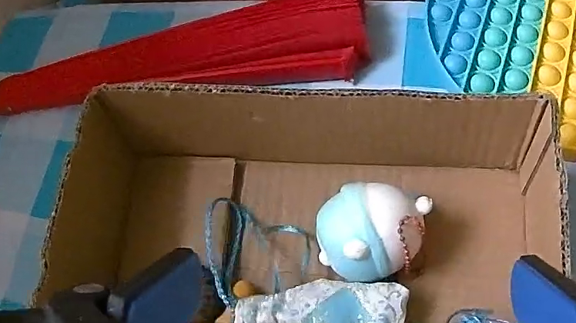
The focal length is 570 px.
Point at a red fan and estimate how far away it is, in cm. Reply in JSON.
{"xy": [217, 55], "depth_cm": 34.5}
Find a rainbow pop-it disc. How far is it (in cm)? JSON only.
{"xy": [571, 40], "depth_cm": 33.5}
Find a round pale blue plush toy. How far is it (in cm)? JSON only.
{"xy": [371, 232], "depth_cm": 24.2}
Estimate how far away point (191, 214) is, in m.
0.294
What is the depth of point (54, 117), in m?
0.351
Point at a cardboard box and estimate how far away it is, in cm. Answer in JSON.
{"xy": [302, 117], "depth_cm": 27.1}
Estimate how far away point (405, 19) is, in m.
0.369
